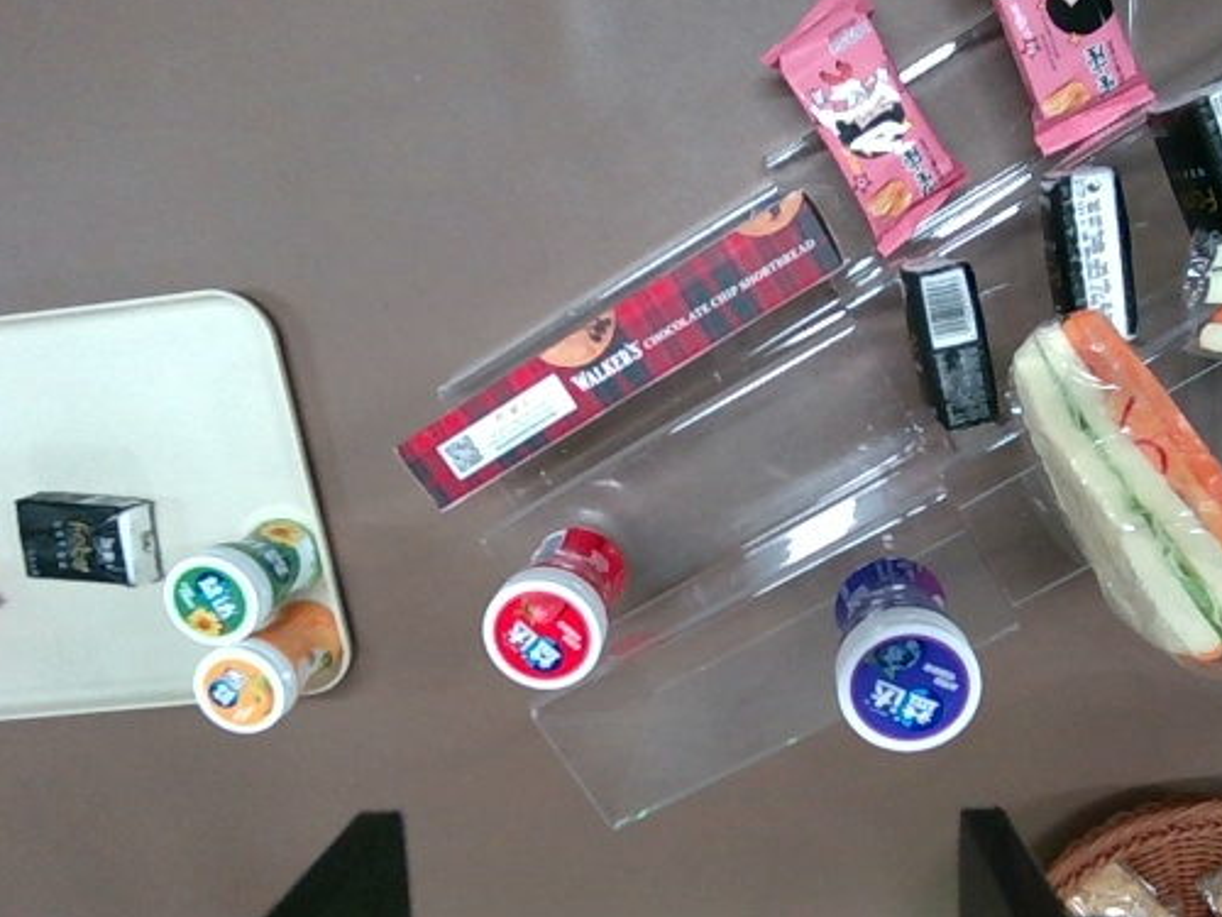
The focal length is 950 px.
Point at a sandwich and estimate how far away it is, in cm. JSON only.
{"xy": [1184, 556], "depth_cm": 33.8}
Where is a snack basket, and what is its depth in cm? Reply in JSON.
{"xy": [1167, 842], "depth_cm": 59.5}
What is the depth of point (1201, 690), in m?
0.604
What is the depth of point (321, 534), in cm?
59.7
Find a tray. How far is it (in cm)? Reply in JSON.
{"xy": [150, 397], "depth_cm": 58.4}
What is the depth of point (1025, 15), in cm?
44.4
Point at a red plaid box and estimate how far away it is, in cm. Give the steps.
Location: (766, 262)
Opposite edges: (418, 480), (824, 226)
Span in the image = √((824 − 418)² + (480 − 226)²) = 479 px
Physical span ≈ 23.7 cm
Depth = focal length × physical span / span in the image = 950 × 23.7 / 479 = 47.0 cm
